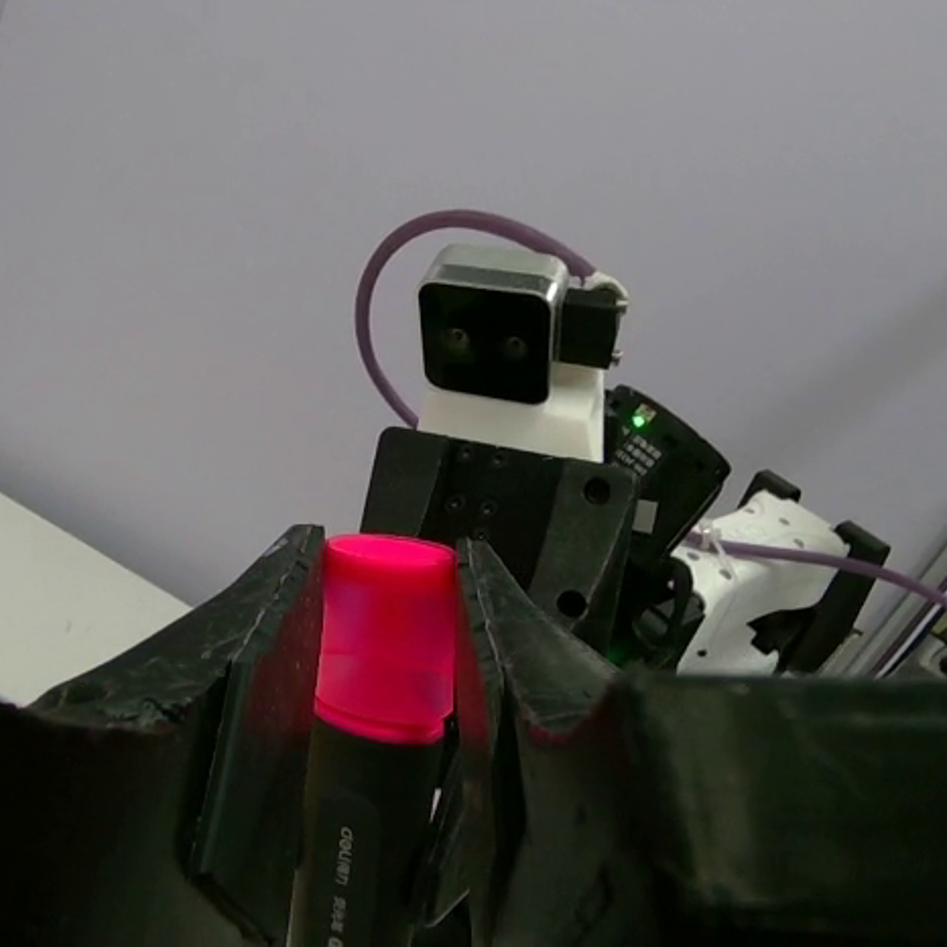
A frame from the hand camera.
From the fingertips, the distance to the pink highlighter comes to 0.5 inches.
